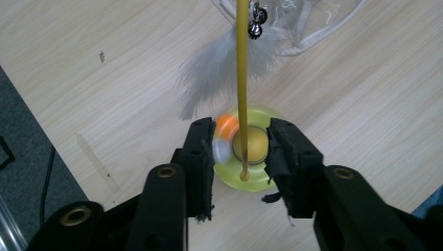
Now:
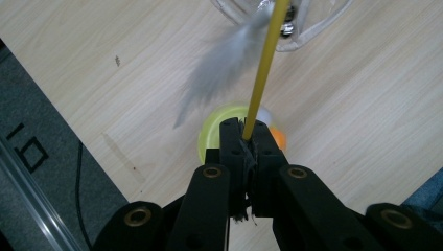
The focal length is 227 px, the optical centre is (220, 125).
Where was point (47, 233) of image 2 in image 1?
[2, 247]
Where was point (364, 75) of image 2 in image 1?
[358, 93]
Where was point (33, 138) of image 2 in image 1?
[0, 138]
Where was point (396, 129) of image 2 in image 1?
[389, 150]
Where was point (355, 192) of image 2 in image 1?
hidden
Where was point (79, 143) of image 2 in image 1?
[52, 147]
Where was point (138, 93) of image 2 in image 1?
[121, 93]
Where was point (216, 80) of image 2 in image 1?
[207, 85]
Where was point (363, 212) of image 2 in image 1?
hidden
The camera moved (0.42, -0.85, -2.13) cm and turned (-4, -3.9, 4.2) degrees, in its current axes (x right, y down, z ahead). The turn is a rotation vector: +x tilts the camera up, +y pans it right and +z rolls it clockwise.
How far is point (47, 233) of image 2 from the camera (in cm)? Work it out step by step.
Match in image 1: (2, 247)
Lens distortion: small
With the camera's turn undone = (2, 247) rotated by (4, 3.9, -4.2) degrees = (45, 235)
Parallax in x = 45 − 47 = -2 px, too small to triangulate
Depth by eye ≈ 95.8 cm
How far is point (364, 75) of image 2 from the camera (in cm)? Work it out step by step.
Match in image 1: (358, 93)
Lens distortion: small
With the camera's turn undone = (358, 93) rotated by (4, 3.9, -4.2) degrees = (379, 64)
Parallax in x = 379 − 364 = 15 px
Pixels from centre = 379 − 220 = 159 px
Depth = (focal length × move right − pixels from centre × move ahead) ÷ parallax = (227 × 0.42 − 159 × (-2.13)) ÷ 15 = (95.34 − (-338.67)) ÷ 15 = 434.01 ÷ 15 = 28.9 cm
